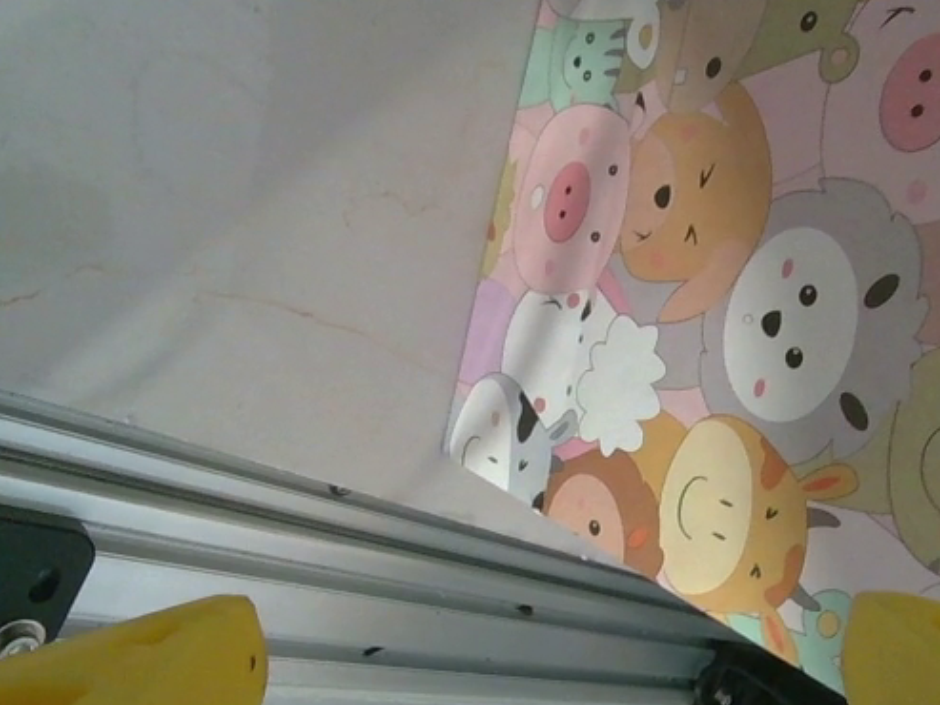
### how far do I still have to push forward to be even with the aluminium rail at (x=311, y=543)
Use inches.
about 6.1in

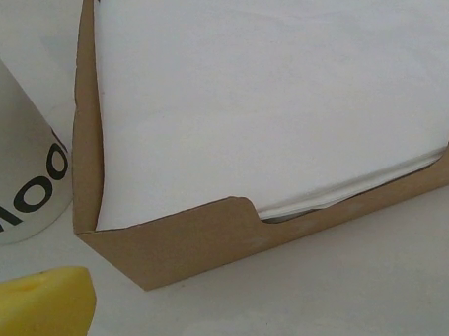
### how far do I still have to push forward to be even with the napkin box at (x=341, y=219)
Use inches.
about 2.9in

